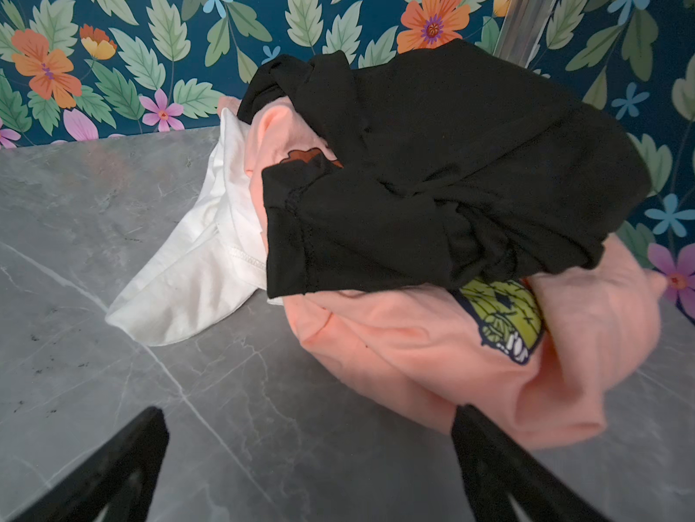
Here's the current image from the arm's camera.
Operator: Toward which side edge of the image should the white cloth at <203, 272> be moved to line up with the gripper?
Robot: right
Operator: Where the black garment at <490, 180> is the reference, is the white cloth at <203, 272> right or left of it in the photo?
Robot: left
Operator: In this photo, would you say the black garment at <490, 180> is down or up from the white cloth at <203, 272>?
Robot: up
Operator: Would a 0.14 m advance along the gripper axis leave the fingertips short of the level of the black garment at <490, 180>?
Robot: no
